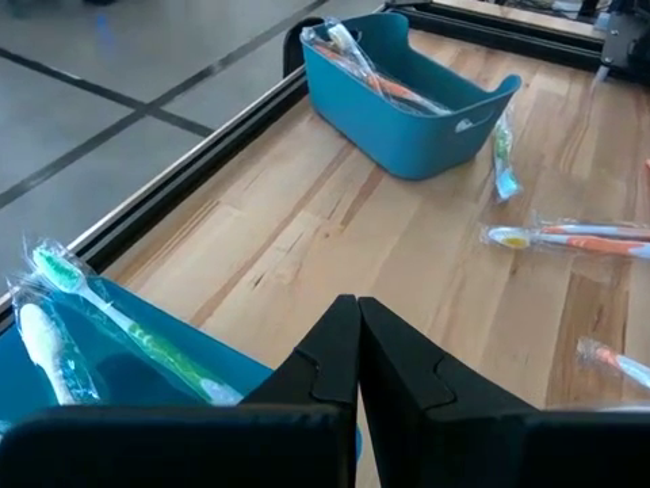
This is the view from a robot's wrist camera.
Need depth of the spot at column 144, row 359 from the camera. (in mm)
About 243 millimetres.
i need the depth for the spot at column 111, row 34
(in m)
I'd estimate 2.651 metres.
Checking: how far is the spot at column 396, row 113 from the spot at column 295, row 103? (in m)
My estimate is 0.177 metres.
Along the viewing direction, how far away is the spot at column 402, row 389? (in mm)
66 millimetres.
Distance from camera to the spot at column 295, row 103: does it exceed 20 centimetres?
Yep.
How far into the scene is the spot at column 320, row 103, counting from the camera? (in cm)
I'd estimate 47.5 centimetres.
